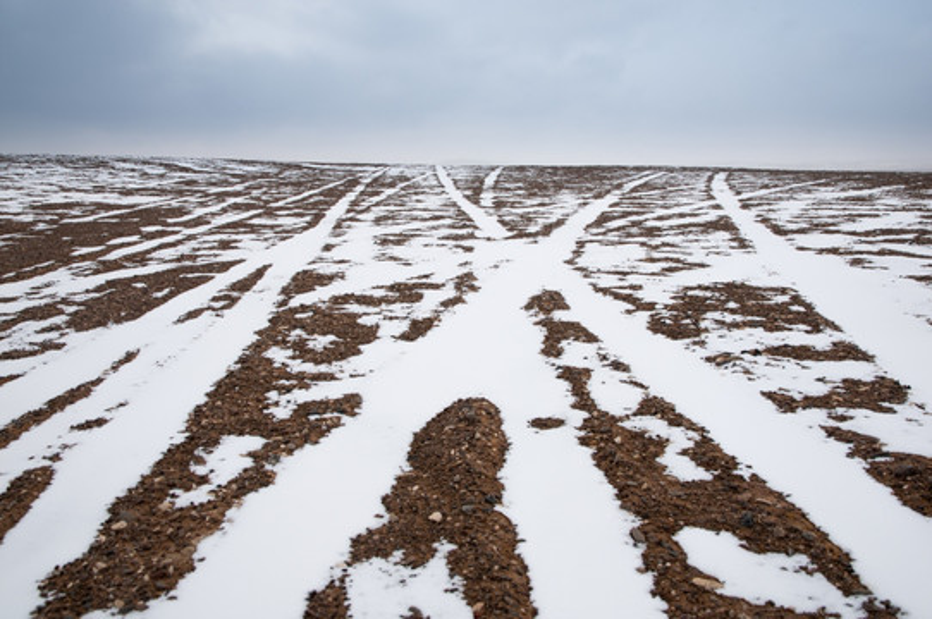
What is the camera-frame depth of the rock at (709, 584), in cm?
395.7
